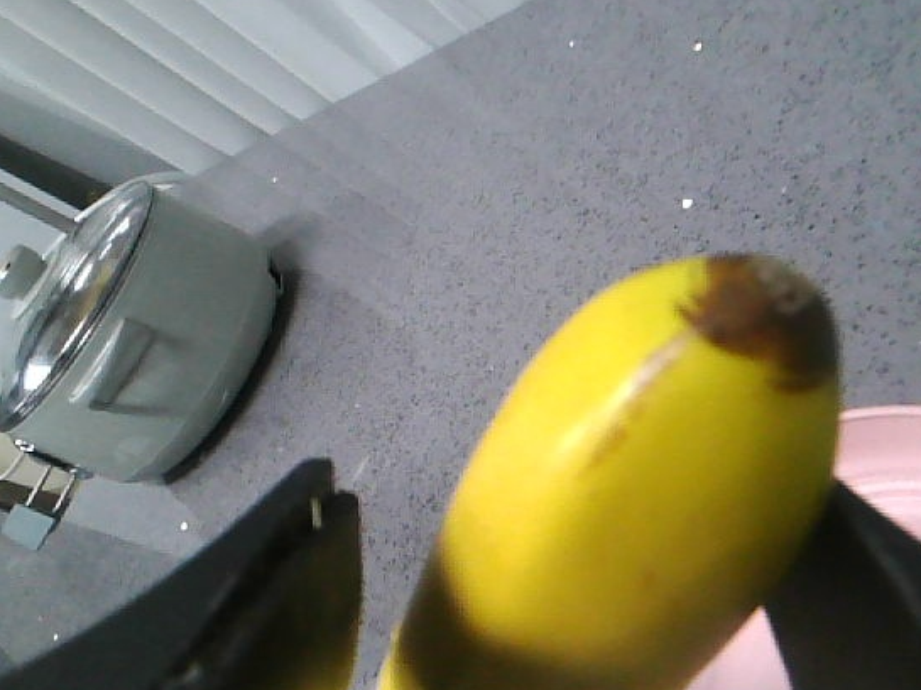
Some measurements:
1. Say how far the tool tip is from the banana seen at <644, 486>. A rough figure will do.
My estimate: 4 centimeters.
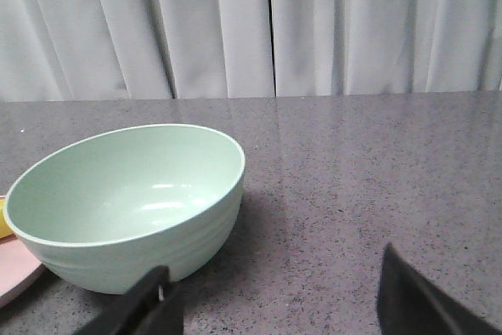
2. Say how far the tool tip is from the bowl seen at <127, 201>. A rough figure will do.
My estimate: 37 centimeters.
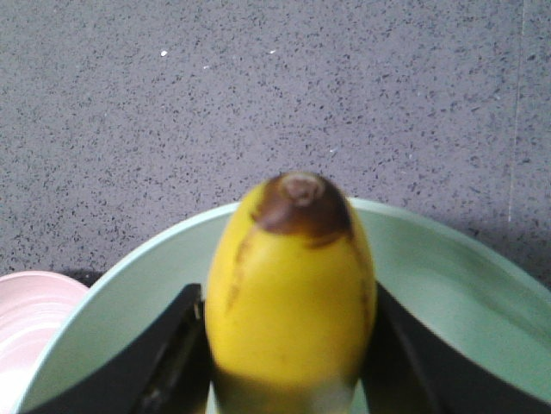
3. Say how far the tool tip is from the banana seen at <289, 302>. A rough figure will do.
My estimate: 4 centimeters.
